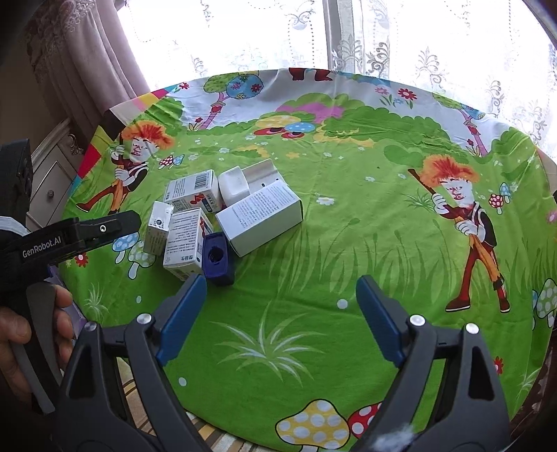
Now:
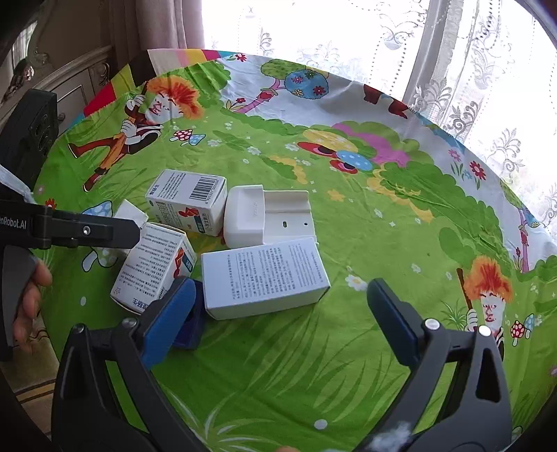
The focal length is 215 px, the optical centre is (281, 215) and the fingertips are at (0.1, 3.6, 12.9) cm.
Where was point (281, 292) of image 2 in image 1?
[271, 213]
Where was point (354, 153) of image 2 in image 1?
[298, 123]
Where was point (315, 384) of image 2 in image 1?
[324, 273]
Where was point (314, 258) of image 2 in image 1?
[285, 189]
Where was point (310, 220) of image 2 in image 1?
[279, 176]
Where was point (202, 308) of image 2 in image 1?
[227, 247]
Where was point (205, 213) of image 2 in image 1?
[208, 194]
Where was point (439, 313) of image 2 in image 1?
[403, 202]
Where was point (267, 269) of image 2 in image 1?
[258, 205]
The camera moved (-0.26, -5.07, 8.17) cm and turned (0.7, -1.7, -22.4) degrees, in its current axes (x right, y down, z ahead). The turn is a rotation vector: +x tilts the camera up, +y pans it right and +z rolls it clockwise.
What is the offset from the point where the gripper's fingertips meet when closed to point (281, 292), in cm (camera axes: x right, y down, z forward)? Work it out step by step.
In image 1: (271, 213)
Lens distortion: small
With the camera's turn undone = (271, 213) rotated by (-0.7, 1.7, 22.4) degrees = (278, 213)
Parallax in y = 213 - 292 = -79 px
Pixels from centre = 213 - 215 = -2 px
Depth = (focal length * move down - pixels from centre * move ahead) / parallax = (215 * (-5.07) - (-2) * 8.17) / (-79) = (-1090.05 - (-16.34)) / (-79) = -1073.71 / (-79) = 13.6 cm
Right of the camera ≈ 0.0 cm
Down from the camera ≈ 5.1 cm
From the fingertips = (right, down, depth) - fingertips = (0.0, 5.1, 13.6) - (0.1, 3.6, 12.9) = (-0.1, 1.5, 0.7) cm
Between the fingers? maybe
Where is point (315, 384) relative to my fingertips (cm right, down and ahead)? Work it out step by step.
In image 1: (324, 273)
Lens distortion: too large to triangulate
Depth by eye ≈ 11.9 cm
Right of the camera ≈ 2.5 cm
Down from the camera ≈ 12.2 cm
From the fingertips = (right, down, depth) - fingertips = (2.5, 12.2, 11.9) - (0.1, 3.6, 12.9) = (2.4, 8.6, -1.0) cm
Between the fingers? no
